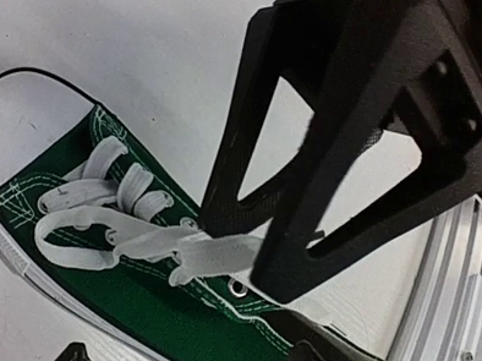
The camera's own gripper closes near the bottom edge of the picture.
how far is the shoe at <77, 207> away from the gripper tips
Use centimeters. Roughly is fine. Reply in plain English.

Distance from the fingertips to the shoe at <77, 207>: 9 cm.

